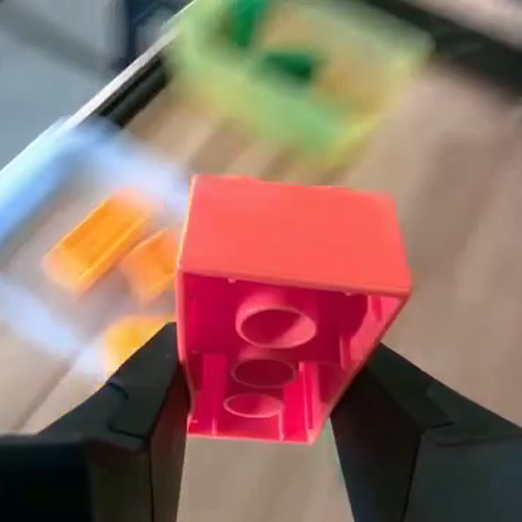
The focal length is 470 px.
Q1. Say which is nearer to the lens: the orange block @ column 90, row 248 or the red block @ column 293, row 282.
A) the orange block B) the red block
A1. B)

